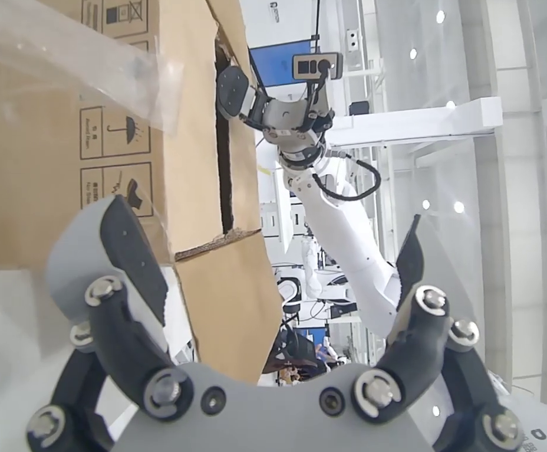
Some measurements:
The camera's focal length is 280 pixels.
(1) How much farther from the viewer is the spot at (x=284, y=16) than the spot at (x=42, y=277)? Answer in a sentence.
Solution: Along the depth axis, the spot at (x=284, y=16) lies beyond the spot at (x=42, y=277) by 305.6 cm.
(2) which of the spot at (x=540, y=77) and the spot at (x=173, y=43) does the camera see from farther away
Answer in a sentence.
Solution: When the spot at (x=540, y=77) and the spot at (x=173, y=43) are compared by camera distance, the farther is the spot at (x=540, y=77).
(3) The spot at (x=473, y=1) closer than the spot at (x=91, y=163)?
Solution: No.
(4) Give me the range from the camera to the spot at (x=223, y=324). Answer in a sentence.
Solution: As far as I can tell, the spot at (x=223, y=324) is 21.2 cm from the camera.
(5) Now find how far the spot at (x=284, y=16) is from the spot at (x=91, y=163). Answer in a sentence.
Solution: The spot at (x=91, y=163) and the spot at (x=284, y=16) are 409.0 cm apart.
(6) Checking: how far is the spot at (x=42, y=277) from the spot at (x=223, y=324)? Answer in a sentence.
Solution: The segment joining the spot at (x=42, y=277) and the spot at (x=223, y=324) has a length of 17.9 cm.
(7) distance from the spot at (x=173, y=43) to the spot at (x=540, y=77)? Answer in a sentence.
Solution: As the crow flies, the spot at (x=173, y=43) to the spot at (x=540, y=77) is 608.6 cm.
